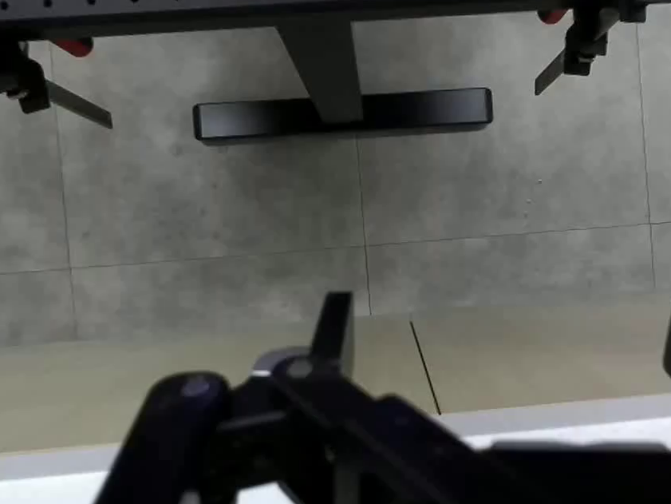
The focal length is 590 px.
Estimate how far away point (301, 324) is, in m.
1.17
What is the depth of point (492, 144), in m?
1.24
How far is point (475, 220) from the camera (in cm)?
123.8
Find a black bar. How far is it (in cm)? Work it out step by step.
Pixel: (449, 110)
Endpoints: (194, 125), (491, 108)
Apparent span = sqrt((491 - 194)^2 + (125 - 108)^2) = 297 px
Physical span: about 60.1 cm
Distance = focal length * physical span / apparent span = 590 * 60.1 / 297 = 119.4 cm
